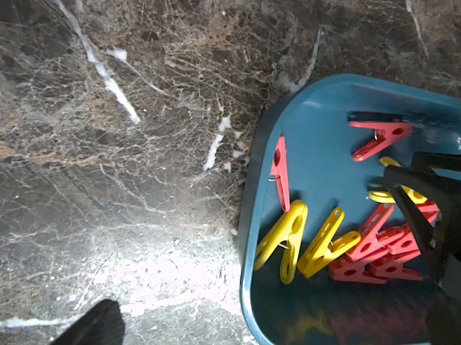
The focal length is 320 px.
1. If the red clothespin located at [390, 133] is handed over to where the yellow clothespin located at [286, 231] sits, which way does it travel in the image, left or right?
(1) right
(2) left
2
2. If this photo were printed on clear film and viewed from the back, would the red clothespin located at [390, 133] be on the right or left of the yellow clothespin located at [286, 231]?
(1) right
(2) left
2
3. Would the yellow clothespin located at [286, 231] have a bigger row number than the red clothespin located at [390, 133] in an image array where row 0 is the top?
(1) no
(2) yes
2
